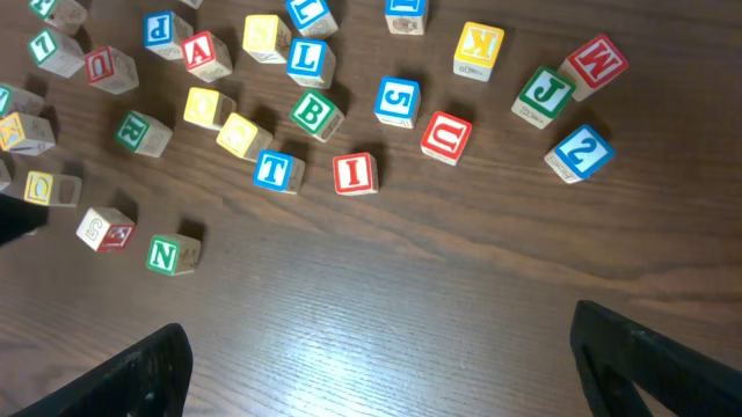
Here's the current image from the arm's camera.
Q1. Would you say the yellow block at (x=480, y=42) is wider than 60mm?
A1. no

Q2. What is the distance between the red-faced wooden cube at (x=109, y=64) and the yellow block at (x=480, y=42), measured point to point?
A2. Around 0.330m, point to point.

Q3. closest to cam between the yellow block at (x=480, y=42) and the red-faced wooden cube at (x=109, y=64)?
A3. The yellow block is in front.

